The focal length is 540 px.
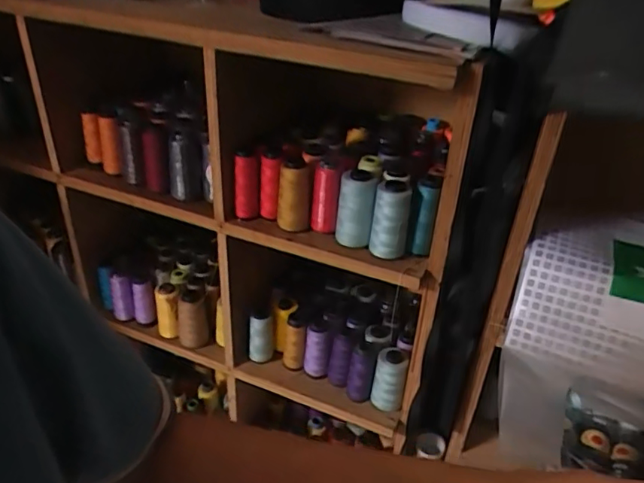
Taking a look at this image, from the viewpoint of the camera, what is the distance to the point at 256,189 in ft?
2.685

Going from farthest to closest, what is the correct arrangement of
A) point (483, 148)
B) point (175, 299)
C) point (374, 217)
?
point (175, 299) > point (374, 217) > point (483, 148)

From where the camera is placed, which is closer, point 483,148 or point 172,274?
point 483,148

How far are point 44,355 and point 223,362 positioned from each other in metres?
0.801

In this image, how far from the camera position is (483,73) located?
57.2 centimetres

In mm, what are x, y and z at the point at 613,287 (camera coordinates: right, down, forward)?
(343, 54, 632)

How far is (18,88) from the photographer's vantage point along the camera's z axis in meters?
0.956

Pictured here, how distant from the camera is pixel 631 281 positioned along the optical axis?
627mm

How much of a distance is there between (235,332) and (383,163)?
42.5cm

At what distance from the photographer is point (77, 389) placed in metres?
0.274

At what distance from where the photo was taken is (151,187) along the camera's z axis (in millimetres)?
876

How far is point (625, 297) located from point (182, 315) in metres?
0.724

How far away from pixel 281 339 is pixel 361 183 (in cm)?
39.8

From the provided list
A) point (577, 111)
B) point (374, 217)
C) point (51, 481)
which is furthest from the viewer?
point (374, 217)

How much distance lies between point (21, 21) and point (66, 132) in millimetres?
183

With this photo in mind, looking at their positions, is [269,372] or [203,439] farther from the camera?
[269,372]

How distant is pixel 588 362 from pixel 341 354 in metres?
0.418

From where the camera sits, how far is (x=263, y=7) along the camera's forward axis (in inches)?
30.44

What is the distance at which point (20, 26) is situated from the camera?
2.600 feet

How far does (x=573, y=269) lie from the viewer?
0.657 m

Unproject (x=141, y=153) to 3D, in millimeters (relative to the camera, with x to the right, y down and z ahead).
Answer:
(-287, -139, 854)

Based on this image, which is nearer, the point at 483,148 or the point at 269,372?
the point at 483,148

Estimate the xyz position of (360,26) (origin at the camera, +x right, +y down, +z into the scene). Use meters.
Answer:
(0.048, -0.263, 0.659)
